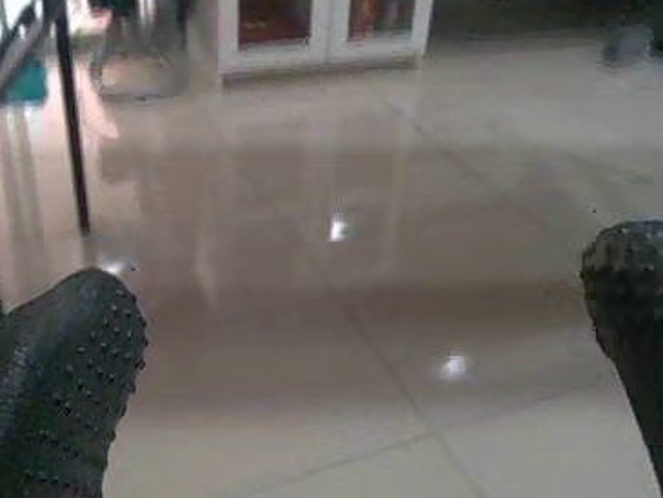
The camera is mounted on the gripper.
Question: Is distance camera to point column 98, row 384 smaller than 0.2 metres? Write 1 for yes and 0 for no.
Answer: 1

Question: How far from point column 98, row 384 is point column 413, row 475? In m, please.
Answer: About 0.990 metres apart.

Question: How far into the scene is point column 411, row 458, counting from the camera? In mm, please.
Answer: Close to 1045 millimetres.

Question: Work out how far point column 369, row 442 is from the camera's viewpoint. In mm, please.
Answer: Approximately 1061 millimetres.

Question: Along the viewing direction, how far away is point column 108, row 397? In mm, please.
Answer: 90 millimetres, roughly.

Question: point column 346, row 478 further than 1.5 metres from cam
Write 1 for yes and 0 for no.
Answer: 0

